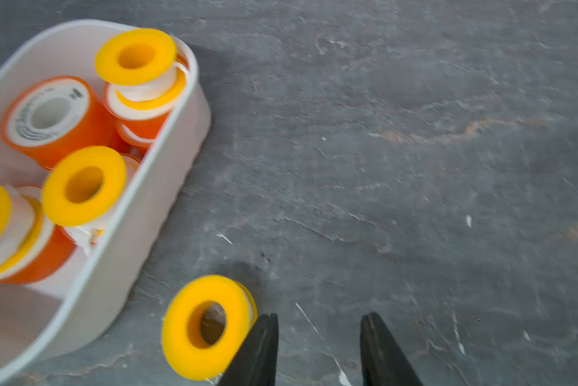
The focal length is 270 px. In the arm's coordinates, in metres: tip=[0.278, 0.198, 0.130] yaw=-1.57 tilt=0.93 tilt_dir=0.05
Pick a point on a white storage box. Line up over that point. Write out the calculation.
White storage box: at (127, 267)
Spot straight below the gripper: (329, 323)
Error right in the picture ≈ -0.144 m
Error up in the picture ≈ 0.032 m
Picture right, in the arm's axes = (cos(yaw), sin(yaw)) = (cos(-1.57), sin(-1.57)) = (0.001, -1.000)
Picture up, in the arm's axes = (-sin(yaw), cos(yaw)) = (1.000, 0.001)
Move = error right * picture right + error up * picture up = -0.144 * (0.001, -1.000) + 0.032 * (1.000, 0.001) = (0.032, 0.144) m
New position = tip + move = (0.278, 0.198) + (0.032, 0.144) = (0.310, 0.342) m
Length of the move = sqrt(0.032^2 + 0.144^2) = 0.148 m
Lined up already (within 0.02 m)? 0.148 >= 0.02, so no
